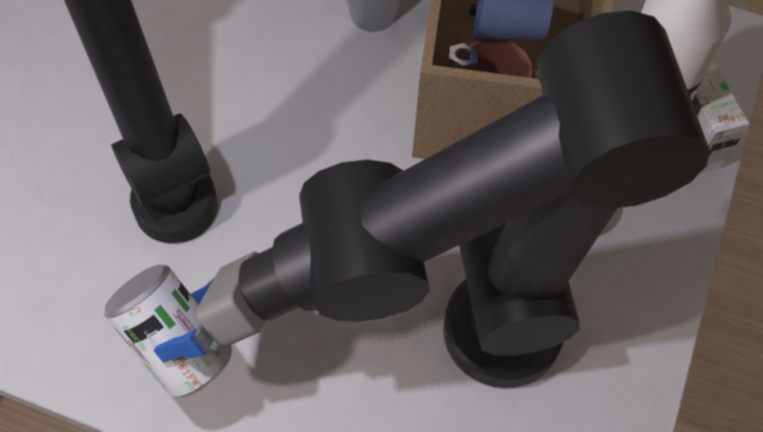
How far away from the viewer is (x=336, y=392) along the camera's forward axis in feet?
3.454

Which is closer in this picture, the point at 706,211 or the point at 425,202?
the point at 425,202

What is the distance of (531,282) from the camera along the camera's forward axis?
89.2cm

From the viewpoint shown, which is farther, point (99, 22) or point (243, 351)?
point (243, 351)

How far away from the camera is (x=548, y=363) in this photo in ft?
3.412

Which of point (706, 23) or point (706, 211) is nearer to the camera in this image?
point (706, 23)

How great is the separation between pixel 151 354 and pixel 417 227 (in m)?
0.296

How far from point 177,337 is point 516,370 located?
0.357 m

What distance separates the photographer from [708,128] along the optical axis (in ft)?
3.683

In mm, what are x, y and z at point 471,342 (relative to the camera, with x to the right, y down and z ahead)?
(94, 133, 1047)

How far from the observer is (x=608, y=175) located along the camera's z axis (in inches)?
27.29

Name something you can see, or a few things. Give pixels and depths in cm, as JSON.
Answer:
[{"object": "nut", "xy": [462, 54], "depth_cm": 114.6}]

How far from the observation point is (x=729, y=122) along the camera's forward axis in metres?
1.115

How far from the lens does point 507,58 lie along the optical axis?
3.898 feet

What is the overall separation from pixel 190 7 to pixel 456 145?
2.107 ft

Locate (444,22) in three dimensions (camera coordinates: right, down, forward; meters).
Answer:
(0.082, -0.253, 1.292)

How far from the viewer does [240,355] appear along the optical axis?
1070mm

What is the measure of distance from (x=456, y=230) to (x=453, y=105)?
337 millimetres
